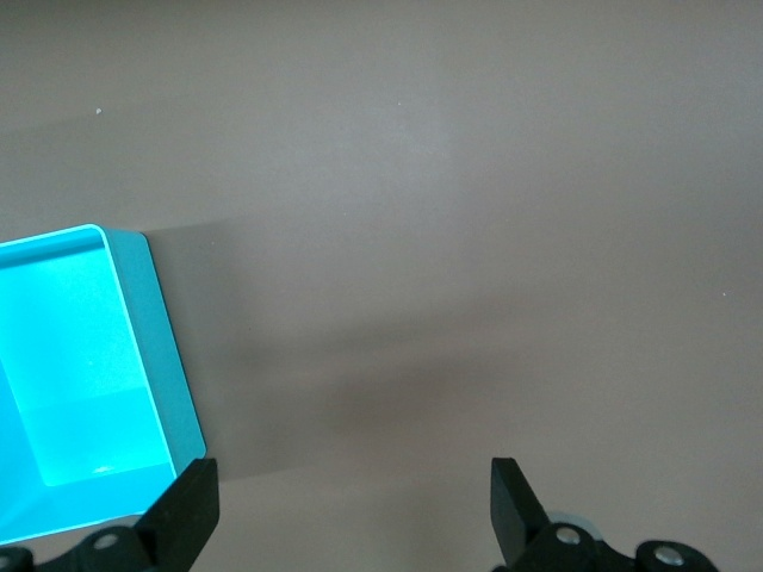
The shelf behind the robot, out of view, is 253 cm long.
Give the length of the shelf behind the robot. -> 253 cm
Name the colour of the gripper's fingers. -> Black
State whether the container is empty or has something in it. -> The visible part of the container is empty.
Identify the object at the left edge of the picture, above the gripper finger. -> A blue plastic bin
What is the fingertip distance to the turquoise bin at (156,346) in centimetres? -> 44.4
